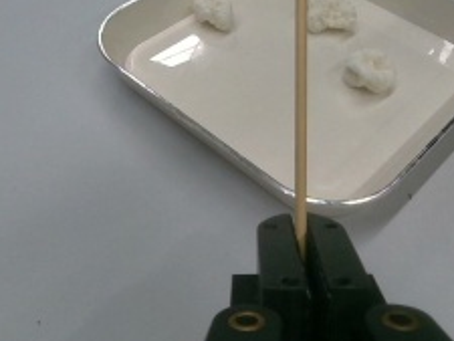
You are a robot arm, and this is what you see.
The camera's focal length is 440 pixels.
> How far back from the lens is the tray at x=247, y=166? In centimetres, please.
Around 16 cm.
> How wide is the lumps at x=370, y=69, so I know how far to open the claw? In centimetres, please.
Around 2 cm.
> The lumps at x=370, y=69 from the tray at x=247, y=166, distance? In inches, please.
Around 3 in.
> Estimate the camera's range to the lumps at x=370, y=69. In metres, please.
Around 0.19 m.
